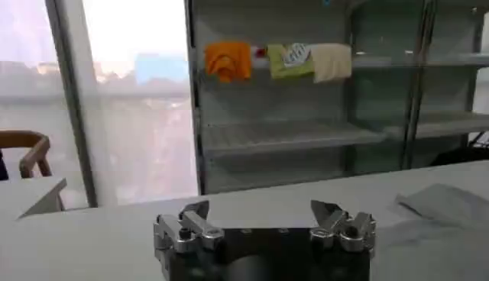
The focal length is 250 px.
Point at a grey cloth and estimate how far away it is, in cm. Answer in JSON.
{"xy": [433, 248], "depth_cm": 37.2}
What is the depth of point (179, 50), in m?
1.48
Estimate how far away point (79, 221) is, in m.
0.46
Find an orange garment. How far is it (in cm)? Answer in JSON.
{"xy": [228, 55], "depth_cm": 98.9}
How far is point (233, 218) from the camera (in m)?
0.46
